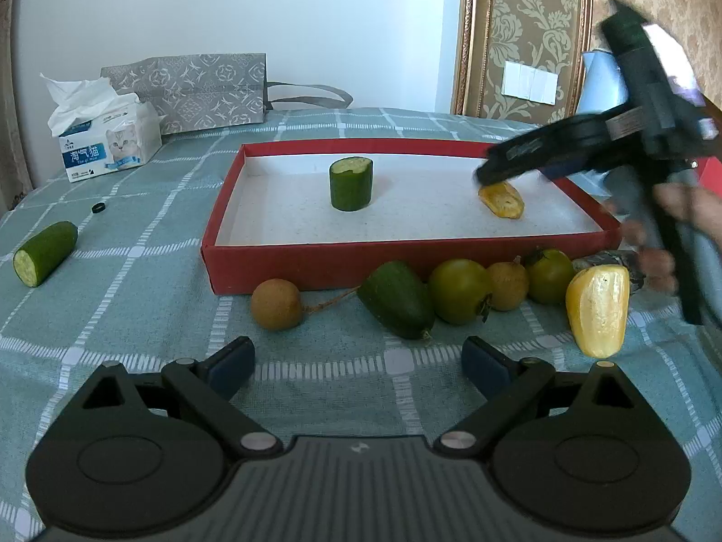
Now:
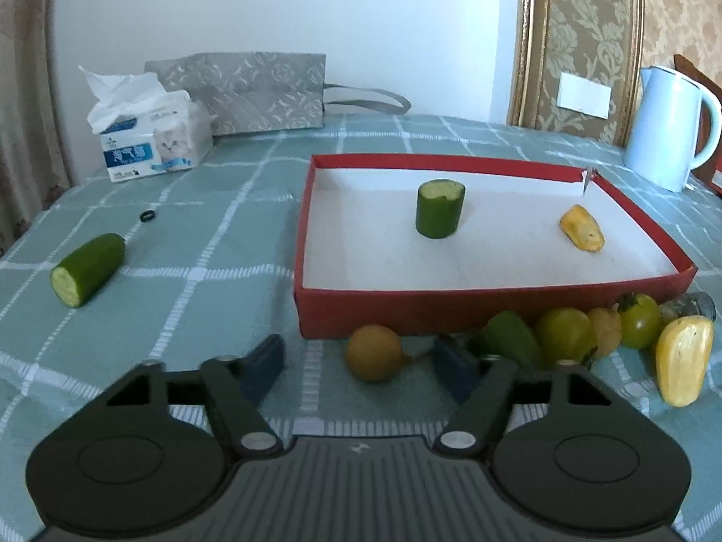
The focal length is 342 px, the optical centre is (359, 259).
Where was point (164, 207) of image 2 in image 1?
[113, 199]
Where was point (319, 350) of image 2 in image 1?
[229, 305]
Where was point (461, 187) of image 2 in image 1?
[369, 162]
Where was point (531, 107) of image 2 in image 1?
[474, 96]
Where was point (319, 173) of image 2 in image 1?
[249, 161]
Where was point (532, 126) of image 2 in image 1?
[476, 114]
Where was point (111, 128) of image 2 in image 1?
[68, 130]
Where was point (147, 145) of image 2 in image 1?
[100, 145]
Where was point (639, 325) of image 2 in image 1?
[548, 278]
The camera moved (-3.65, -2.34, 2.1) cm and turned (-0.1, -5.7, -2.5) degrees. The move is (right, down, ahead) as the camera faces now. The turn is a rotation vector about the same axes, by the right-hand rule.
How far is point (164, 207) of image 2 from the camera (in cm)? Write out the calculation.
In image 1: (113, 199)
Lens distortion: too large to triangulate
Depth ≈ 29.5 cm
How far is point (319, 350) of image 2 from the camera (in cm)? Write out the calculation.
In image 1: (229, 305)
Lens distortion: too large to triangulate
Depth ≈ 17.0 cm
